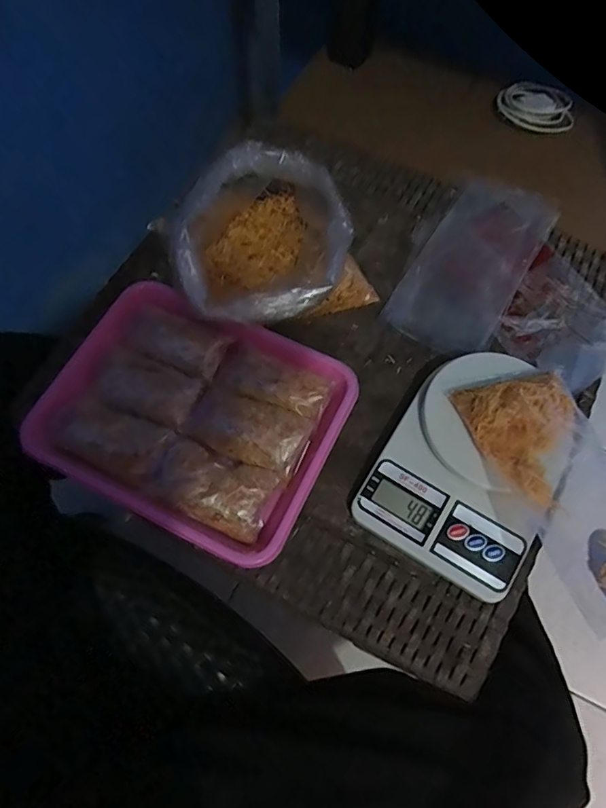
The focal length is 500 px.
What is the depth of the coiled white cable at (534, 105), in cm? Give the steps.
Opposite edges: (494, 99), (574, 118)
Real size ≈ 12.7 cm
Size in pixels = √((574 - 494)² + (118 - 99)²) = 82 px
Depth = focal length × real size / size in pixels = 500 × 12.7 / 82 = 77.4 cm
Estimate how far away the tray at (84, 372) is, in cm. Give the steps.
Opposite edges: (67, 361), (313, 486)
Real size ≈ 22.8 cm
Size in pixels = √((313 - 67)² + (486 - 361)²) = 276 px
Depth = focal length × real size / size in pixels = 500 × 22.8 / 276 = 41.3 cm
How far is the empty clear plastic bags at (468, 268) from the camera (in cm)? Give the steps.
Opposite edges: (516, 188), (425, 346)
Real size ≈ 17.7 cm
Size in pixels = √((516 - 425)² + (346 - 188)²) = 182 px
Depth = focal length × real size / size in pixels = 500 × 17.7 / 182 = 48.6 cm
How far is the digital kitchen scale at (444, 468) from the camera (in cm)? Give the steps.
Opposite edges: (533, 366), (416, 562)
Real size ≈ 17.9 cm
Size in pixels = √((533 - 416)² + (562 - 366)²) = 228 px
Depth = focal length × real size / size in pixels = 500 × 17.9 / 228 = 39.3 cm
